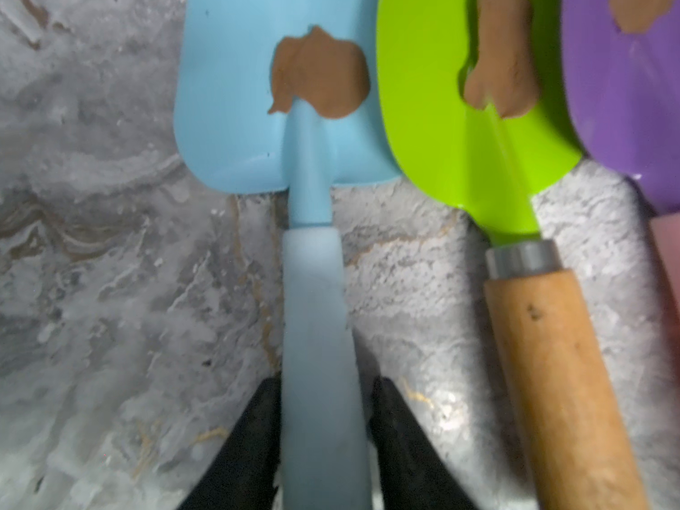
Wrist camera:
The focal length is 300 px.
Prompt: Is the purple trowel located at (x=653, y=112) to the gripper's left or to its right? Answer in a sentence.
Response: To bring the tool in line with the purple trowel located at (x=653, y=112), nudge it right.

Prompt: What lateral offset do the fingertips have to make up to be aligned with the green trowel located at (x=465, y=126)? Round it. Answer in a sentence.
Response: I need to move sideways to line up with the green trowel located at (x=465, y=126), and the move is 4 centimeters to the right.

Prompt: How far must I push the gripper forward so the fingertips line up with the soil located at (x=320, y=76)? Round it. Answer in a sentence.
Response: Along the tool axis, the soil located at (x=320, y=76) sits beyond the tool tip by 4 centimeters.

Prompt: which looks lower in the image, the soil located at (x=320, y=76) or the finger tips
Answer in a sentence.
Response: In the image, the finger tips appear lower than the soil located at (x=320, y=76).

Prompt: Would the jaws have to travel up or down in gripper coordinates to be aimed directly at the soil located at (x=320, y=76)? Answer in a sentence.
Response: To aim directly at the soil located at (x=320, y=76), the end effector must shift, in its own frame, up.

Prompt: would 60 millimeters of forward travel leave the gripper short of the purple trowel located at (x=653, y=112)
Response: no

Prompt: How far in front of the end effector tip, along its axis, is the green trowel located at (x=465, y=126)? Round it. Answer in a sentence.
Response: Along the tool axis, the green trowel located at (x=465, y=126) sits beyond the tool tip by 3 centimeters.

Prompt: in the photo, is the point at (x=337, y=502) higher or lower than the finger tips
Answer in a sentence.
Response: The point at (x=337, y=502) is lower in the photo.

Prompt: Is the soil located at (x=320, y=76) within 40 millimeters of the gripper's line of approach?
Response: no

